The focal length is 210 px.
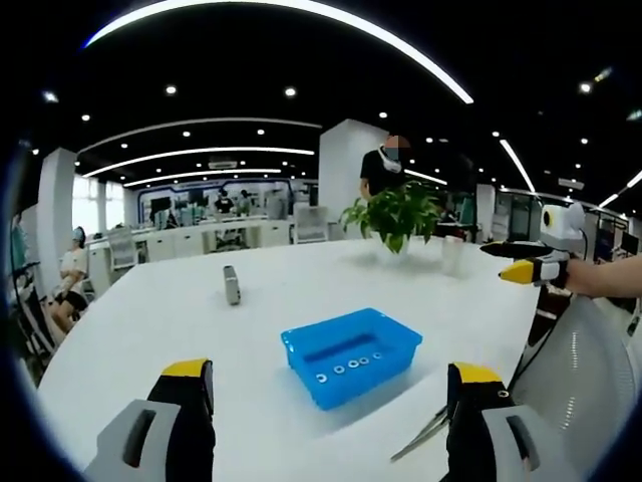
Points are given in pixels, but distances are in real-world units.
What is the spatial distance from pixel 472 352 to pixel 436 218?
0.570 m

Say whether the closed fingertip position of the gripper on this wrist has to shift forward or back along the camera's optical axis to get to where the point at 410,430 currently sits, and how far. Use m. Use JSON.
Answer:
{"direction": "forward", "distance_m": 0.054}

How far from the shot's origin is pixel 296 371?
26.1cm

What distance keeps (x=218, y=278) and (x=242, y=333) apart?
0.357m

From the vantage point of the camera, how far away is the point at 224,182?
15.192 feet

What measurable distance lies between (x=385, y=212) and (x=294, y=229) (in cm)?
234.1

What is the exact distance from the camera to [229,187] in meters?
4.703

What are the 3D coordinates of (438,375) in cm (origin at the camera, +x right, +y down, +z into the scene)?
(15.5, 16.4, 25.2)

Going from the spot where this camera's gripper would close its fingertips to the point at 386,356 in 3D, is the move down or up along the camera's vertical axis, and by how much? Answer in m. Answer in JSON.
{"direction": "down", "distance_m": 0.056}

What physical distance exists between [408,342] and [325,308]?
0.226m

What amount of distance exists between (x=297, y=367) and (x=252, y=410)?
8.2 centimetres

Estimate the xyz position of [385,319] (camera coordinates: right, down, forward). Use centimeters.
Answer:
(8.5, 9.2, 32.8)

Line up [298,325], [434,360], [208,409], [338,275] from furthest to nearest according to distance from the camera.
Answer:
[338,275] > [298,325] > [434,360] > [208,409]

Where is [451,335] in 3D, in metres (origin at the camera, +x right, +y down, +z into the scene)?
(0.229, 0.140, 0.346)

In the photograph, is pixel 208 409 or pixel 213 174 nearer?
pixel 208 409

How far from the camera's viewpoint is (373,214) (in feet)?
2.509

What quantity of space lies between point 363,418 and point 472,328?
0.308m

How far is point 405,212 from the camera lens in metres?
0.705

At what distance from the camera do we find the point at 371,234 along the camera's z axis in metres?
0.844

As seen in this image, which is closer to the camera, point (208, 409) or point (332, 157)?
point (208, 409)

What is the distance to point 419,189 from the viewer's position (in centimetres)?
73.7

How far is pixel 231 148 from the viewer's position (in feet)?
12.853

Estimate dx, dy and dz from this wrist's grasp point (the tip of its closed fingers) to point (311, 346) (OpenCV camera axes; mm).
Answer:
(-36, 68, 186)

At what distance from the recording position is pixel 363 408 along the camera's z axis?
0.209m

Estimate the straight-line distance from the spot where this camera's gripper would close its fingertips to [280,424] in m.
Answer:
0.151

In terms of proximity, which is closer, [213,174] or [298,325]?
[298,325]

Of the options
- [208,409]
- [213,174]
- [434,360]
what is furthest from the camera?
[213,174]
